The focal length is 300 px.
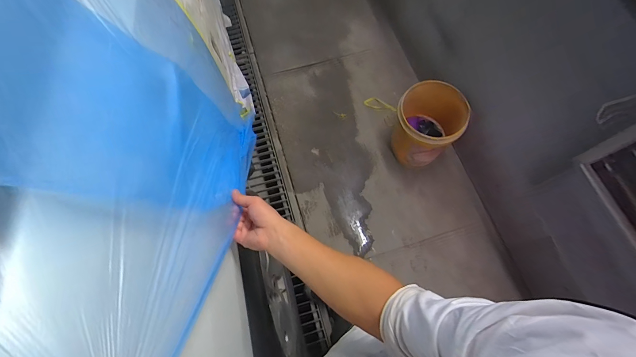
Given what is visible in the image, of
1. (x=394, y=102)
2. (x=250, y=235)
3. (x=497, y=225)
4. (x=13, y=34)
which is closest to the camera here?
(x=13, y=34)

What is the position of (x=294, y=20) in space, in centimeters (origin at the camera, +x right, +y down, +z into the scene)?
(-14.5, -99.1, 185.9)

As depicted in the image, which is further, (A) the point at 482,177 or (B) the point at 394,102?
(B) the point at 394,102

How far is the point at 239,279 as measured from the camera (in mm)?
547

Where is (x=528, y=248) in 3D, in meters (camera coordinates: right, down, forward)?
(0.920, 0.306, 1.298)

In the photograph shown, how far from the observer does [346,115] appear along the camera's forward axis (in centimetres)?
166.2

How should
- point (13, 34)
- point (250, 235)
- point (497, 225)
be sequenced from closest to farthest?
point (13, 34), point (250, 235), point (497, 225)

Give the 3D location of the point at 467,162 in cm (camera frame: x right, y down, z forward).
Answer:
(75.2, -8.1, 149.3)

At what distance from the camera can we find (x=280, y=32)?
1855 mm

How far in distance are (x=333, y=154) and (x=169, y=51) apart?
1079mm

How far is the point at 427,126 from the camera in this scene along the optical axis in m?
1.535

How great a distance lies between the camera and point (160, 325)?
0.303 meters

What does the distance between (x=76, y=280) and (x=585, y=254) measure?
4.231ft

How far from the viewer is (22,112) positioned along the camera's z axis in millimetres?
291

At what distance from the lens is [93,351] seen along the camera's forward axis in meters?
0.249

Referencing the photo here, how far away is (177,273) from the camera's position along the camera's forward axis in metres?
0.355

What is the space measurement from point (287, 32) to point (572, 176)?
64.04 inches

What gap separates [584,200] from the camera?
879 millimetres

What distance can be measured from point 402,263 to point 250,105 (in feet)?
3.175

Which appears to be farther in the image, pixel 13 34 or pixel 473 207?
pixel 473 207

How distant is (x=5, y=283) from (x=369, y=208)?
1360 mm

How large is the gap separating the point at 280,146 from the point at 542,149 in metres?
1.151

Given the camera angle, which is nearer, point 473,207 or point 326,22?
point 473,207
